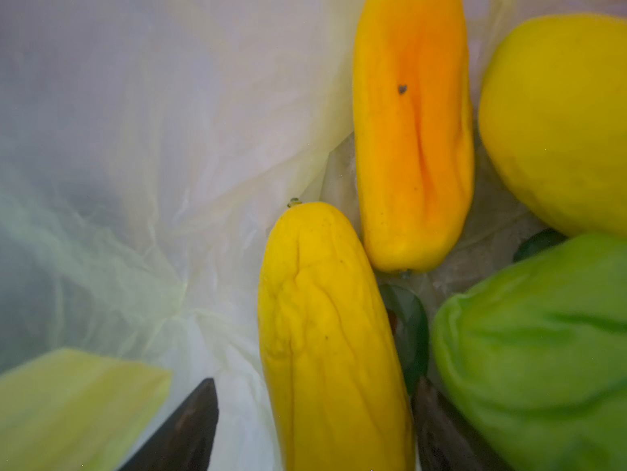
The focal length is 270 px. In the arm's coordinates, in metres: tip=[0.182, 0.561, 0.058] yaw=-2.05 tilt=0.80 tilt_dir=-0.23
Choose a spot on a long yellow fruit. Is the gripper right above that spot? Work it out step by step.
Long yellow fruit: pixel (332, 370)
Where the gripper would land: (309, 392)
Offset right in the picture ≈ 0.010 m
Offset up in the picture ≈ 0.007 m
Picture right, in the arm's axes = (cos(yaw), sin(yaw)) = (cos(-2.05), sin(-2.05)) = (-0.461, -0.887)
Picture up, in the arm's axes = (-sin(yaw), cos(yaw)) = (0.887, -0.461)
Move = offset right · picture right + offset up · picture up = 0.010 · (-0.461, -0.887) + 0.007 · (0.887, -0.461) = (0.002, -0.012) m
New position = tip + move = (0.182, 0.561) + (0.002, -0.012) = (0.184, 0.549) m
Distance to move = √(0.002² + (-0.012)²) = 0.012 m
Lined up (within 0.02 m)? 0.012 < 0.02, so yes
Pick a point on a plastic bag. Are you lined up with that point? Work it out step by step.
Plastic bag: pixel (128, 130)
Where the gripper would land: (309, 392)
Offset right in the picture ≈ -0.147 m
Offset up in the picture ≈ 0.150 m
Picture right, in the arm's axes = (cos(yaw), sin(yaw)) = (cos(-2.05), sin(-2.05)) = (-0.461, -0.887)
Picture up, in the arm's axes = (-sin(yaw), cos(yaw)) = (0.887, -0.461)
Move = offset right · picture right + offset up · picture up = -0.147 · (-0.461, -0.887) + 0.150 · (0.887, -0.461) = (0.201, 0.061) m
New position = tip + move = (0.182, 0.561) + (0.201, 0.061) = (0.383, 0.622) m
Distance to move = √(0.201² + 0.061²) = 0.210 m
Lined up (within 0.02 m)? 0.210 ≥ 0.02, so no
